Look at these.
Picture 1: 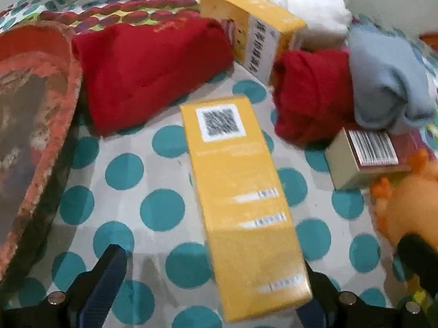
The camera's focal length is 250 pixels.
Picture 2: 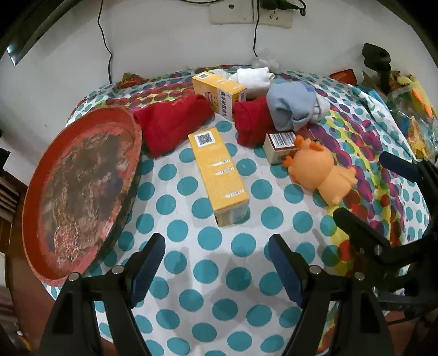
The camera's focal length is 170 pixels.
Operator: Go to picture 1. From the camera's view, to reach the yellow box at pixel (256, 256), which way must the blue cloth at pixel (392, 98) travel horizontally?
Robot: left
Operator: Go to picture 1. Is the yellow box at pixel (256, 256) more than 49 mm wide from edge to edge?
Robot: no
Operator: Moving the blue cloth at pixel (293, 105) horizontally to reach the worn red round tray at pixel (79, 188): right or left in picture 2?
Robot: left
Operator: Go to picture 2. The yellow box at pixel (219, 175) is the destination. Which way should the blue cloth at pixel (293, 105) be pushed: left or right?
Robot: left
